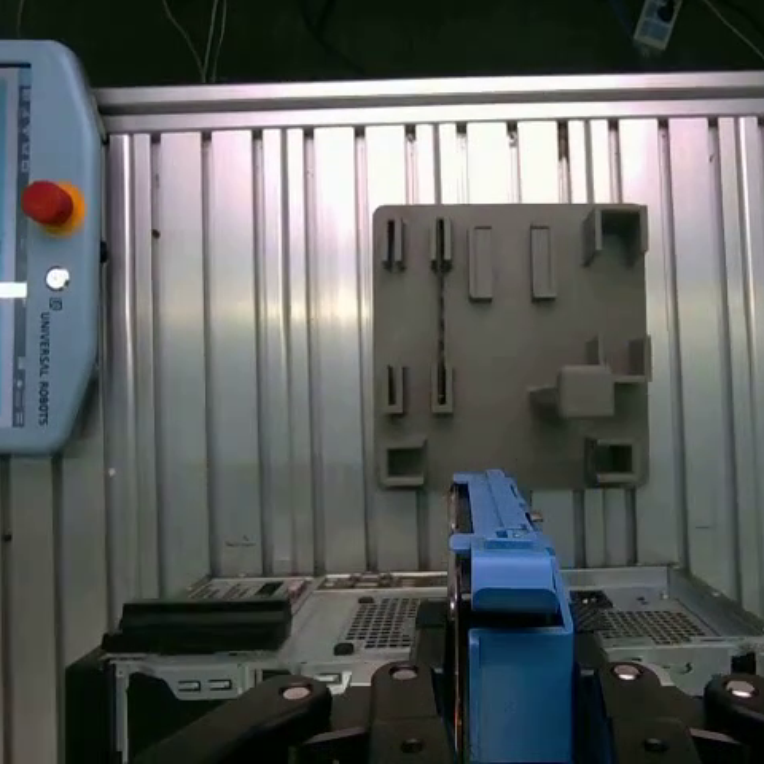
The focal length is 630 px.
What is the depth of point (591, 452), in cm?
46.8
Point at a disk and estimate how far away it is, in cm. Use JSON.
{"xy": [506, 591], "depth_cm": 12.9}
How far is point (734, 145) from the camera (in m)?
0.498
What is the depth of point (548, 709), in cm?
12.4
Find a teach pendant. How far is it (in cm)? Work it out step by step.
Location: (5, 257)
Edges: (31, 40), (31, 456)
Span in the image = 456 - 40 = 416 px
Actual span ≈ 29.8 cm
Distance = focal length * actual span / span in the image = 630 * 29.8 / 416 = 45.1 cm
